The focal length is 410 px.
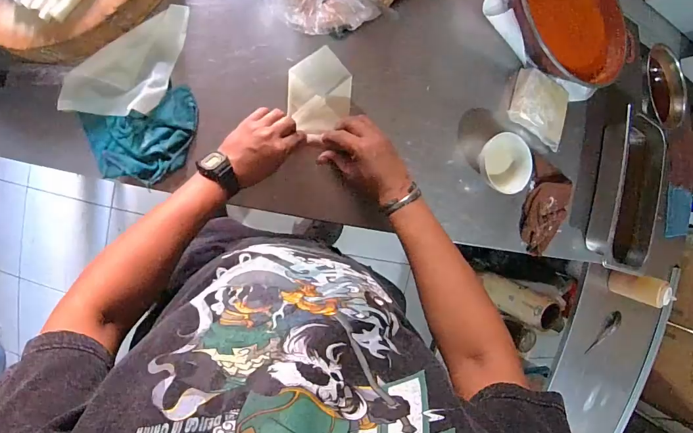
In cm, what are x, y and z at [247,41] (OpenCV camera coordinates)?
(-14.4, -26.6, 56.2)

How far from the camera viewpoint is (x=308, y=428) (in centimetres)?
23.5

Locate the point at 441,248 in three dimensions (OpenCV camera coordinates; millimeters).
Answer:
(119, 41, 499)

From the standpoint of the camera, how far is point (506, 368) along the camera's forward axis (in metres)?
0.419

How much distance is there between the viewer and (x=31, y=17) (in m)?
0.407

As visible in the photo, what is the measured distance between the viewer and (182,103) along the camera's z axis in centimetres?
54.5

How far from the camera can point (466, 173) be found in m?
0.664

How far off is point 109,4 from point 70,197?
100.8 centimetres

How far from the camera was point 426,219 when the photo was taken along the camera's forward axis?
52.1 cm

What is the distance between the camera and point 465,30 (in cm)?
63.5

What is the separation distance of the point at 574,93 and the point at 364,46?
0.428 m

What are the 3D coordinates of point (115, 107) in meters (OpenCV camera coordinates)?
(-0.341, -0.161, 0.516)

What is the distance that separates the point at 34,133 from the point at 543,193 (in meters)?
0.877

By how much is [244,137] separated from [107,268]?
0.241 m

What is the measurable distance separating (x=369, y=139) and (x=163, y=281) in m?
0.318

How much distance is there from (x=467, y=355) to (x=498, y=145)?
13.15 inches

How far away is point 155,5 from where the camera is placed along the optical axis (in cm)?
51.1

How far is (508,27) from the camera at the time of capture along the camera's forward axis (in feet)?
1.936
